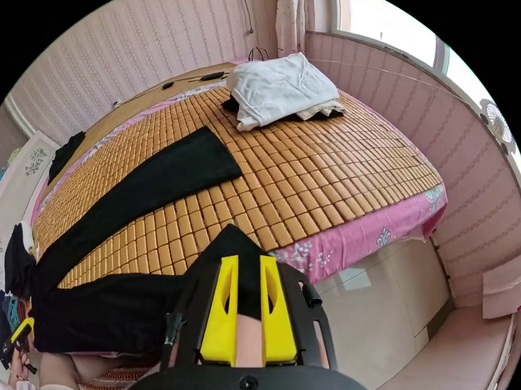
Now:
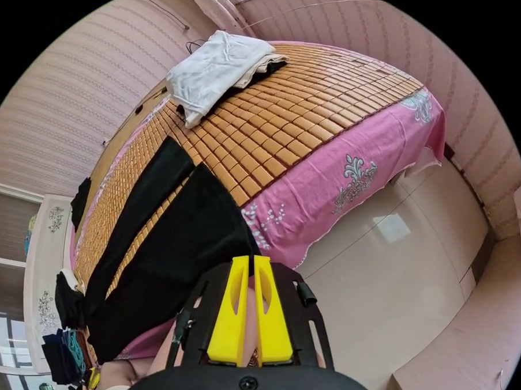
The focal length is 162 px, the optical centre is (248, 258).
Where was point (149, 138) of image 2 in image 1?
[177, 118]
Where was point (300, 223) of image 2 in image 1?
[336, 270]
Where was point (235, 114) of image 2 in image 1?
[294, 142]
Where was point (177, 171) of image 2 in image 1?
[216, 170]
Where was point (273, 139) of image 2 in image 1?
[333, 187]
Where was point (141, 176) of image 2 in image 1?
[158, 154]
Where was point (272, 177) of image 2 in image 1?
[330, 224]
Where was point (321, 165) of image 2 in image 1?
[367, 228]
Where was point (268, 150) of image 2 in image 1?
[327, 196]
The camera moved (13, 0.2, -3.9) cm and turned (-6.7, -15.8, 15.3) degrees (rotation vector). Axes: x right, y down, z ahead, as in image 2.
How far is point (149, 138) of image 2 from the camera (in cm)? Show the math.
Same point in image 1: (177, 118)
Lens distortion: too large to triangulate
Depth: about 47.7 cm
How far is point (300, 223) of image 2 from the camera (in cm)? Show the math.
Same point in image 1: (336, 270)
Lens distortion: too large to triangulate
Depth: about 24.4 cm
